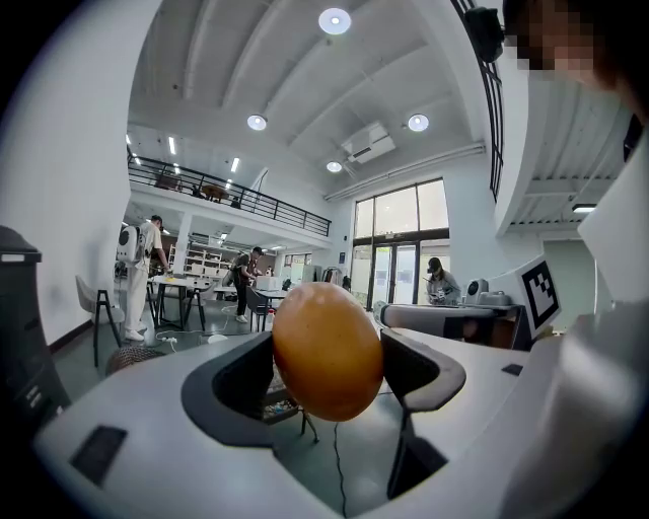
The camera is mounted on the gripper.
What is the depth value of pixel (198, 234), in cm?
About 653 cm from the camera.
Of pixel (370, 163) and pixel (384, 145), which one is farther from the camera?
Pixel (370, 163) is deeper.
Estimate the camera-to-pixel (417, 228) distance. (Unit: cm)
412 cm, roughly.
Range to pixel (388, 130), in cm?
Close to 359 cm.
